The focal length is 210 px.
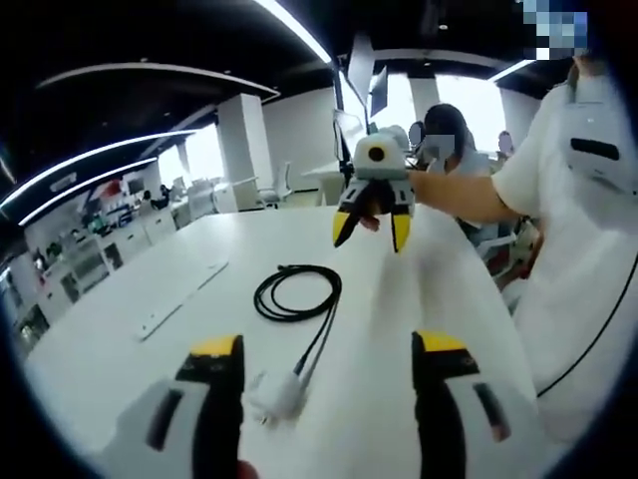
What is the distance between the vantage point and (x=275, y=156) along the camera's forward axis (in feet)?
14.654

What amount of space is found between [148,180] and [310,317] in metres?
6.931

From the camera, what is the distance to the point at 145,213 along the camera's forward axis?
2.281 meters

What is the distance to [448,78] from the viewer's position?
9.221 feet

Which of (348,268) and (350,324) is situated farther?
(348,268)

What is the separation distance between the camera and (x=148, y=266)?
532 millimetres

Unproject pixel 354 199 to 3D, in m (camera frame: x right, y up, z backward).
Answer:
(0.041, 0.054, -0.276)

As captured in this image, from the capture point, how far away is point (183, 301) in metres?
0.348

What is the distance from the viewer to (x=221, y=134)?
3.659 metres

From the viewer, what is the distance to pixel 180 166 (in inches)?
184.05

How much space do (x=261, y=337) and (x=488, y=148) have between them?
16.379ft

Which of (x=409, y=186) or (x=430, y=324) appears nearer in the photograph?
(x=430, y=324)

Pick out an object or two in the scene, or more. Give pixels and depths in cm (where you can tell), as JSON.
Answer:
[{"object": "loose coil", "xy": [296, 293], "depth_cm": 34.7}, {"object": "black cable", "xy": [338, 289]}, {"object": "long flat white strip", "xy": [185, 298], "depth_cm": 35.8}, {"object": "white charger adapter", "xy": [273, 395], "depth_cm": 15.2}, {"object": "white table", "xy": [120, 349]}]

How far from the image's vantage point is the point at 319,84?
360.6 centimetres

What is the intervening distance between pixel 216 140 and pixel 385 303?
5370 mm

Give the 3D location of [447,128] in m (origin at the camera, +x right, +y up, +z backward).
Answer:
(0.531, 0.476, -0.697)

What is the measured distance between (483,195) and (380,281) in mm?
261
